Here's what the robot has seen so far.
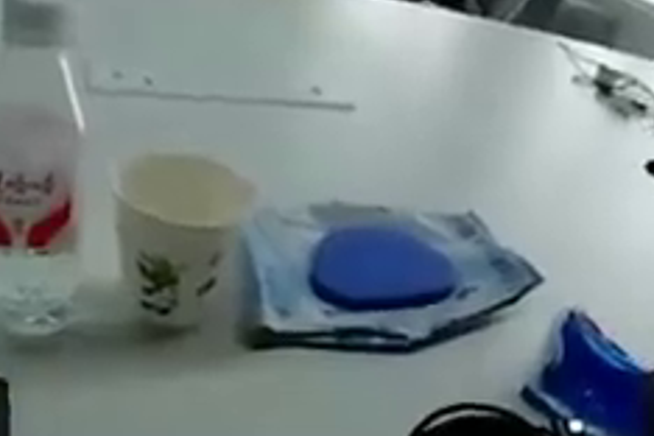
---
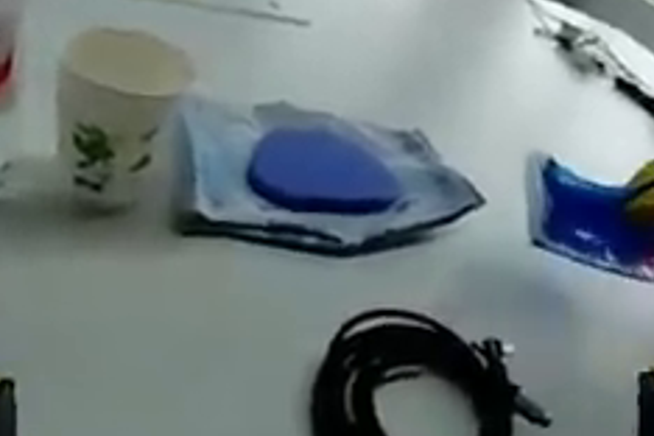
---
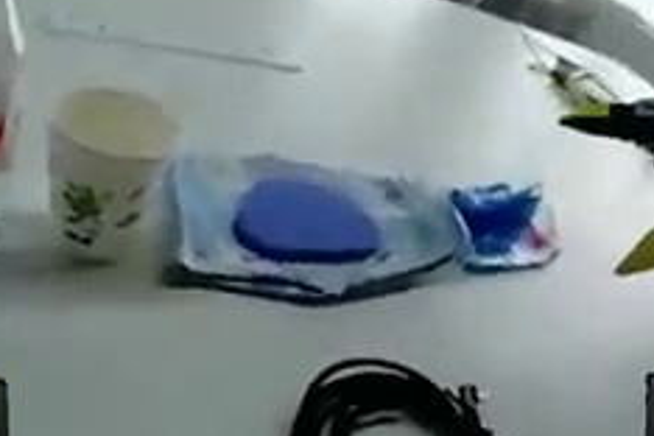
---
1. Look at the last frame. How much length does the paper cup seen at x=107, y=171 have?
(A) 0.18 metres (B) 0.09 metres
B
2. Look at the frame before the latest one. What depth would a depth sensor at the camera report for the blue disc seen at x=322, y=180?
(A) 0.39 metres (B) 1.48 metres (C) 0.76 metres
A
